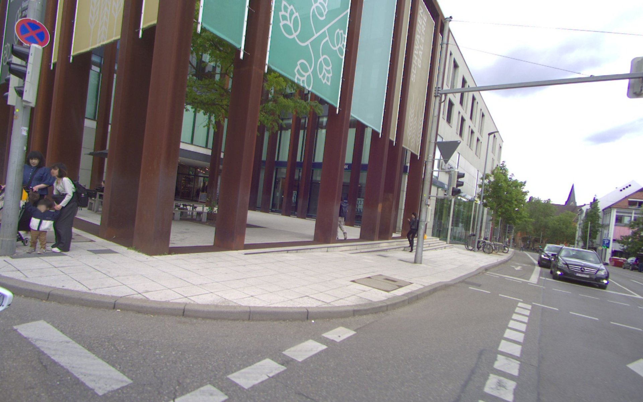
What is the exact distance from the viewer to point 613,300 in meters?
10.5

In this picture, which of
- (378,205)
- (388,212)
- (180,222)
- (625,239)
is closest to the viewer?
(180,222)

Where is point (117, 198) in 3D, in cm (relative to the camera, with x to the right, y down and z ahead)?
(-474, -26, 763)

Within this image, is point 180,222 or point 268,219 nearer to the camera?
point 180,222

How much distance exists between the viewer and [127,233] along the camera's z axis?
7.92 m

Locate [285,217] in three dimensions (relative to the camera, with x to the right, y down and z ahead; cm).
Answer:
(-282, 52, 2513)

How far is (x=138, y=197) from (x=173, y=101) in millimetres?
2015

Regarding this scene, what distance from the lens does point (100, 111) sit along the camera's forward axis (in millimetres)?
19042

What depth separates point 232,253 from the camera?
303 inches

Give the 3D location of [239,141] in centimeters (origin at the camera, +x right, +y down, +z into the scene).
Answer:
(-203, -161, 809)

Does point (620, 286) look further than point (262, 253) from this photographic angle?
Yes

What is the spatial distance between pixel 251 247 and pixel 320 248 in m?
2.41

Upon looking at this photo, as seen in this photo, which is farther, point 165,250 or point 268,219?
point 268,219

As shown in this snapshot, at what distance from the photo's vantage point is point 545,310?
734cm

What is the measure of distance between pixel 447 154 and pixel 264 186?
19.3 m

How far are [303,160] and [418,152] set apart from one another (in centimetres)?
1271

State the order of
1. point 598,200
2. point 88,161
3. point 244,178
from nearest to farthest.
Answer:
point 244,178, point 88,161, point 598,200

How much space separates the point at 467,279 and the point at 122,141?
990 centimetres

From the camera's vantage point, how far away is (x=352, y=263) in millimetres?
9054

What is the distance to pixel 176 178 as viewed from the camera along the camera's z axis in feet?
21.8

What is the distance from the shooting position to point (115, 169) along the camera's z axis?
24.7ft

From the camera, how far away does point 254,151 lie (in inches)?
325

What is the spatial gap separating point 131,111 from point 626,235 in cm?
8801
